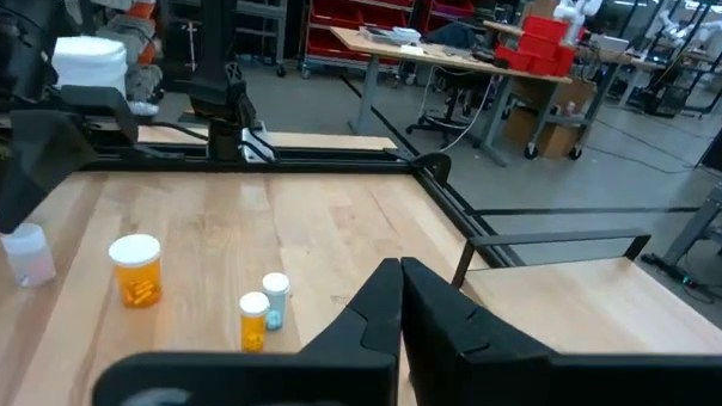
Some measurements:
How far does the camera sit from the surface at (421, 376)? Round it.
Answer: Approximately 3 in.
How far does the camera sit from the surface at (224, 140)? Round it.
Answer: Approximately 25 in.
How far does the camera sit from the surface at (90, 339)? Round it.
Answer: Approximately 14 in.
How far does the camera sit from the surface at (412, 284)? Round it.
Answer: Approximately 3 in.
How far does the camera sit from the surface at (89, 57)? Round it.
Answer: Approximately 74 in.
